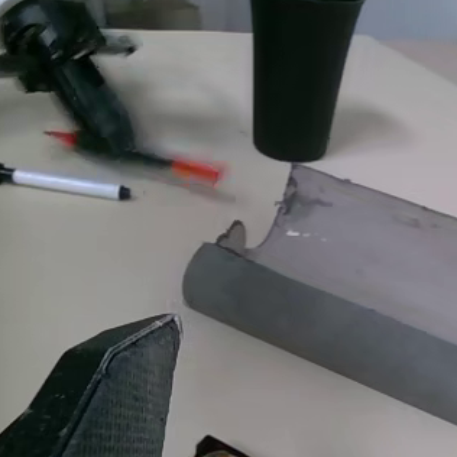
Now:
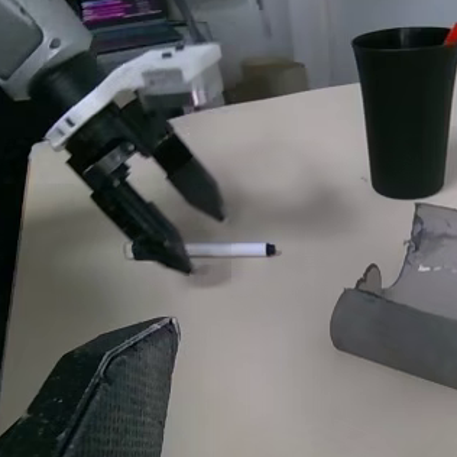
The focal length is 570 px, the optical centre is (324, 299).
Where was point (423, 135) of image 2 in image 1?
[309, 93]
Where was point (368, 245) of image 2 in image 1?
[234, 200]
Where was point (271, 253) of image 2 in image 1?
[124, 197]
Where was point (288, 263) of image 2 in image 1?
[141, 210]
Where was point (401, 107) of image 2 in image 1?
[290, 59]
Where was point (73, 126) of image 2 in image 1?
moved
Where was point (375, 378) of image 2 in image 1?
[225, 341]
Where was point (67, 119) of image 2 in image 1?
moved
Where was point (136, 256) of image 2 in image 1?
out of view
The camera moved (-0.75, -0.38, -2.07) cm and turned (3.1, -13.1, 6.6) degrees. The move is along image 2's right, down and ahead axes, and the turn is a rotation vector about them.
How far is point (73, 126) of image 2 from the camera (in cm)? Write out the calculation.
Match in image 1: it moved, so can't triangulate
Depth ~ 33.0 cm
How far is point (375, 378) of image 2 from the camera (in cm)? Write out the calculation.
Match in image 1: (225, 341)
Lens distortion: small
With the camera's turn undone = (225, 341) rotated by (-3.1, 13.1, -6.6) degrees = (363, 375)
Parallax in x = 363 - 375 = -12 px
Pixels from centre = 363 - 324 = 39 px
Depth = (focal length * move right - pixels from centre * move ahead) / parallax = (570 * (-0.75) - 39 * (-2.07)) / (-12) = (-427.5 - (-80.73)) / (-12) = -346.77 / (-12) = 28.9 cm
